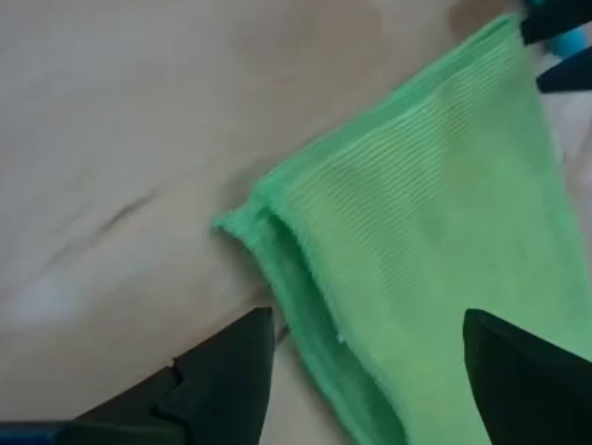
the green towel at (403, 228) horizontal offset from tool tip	Right 0.7 inches
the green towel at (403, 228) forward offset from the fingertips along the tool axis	2.5 inches
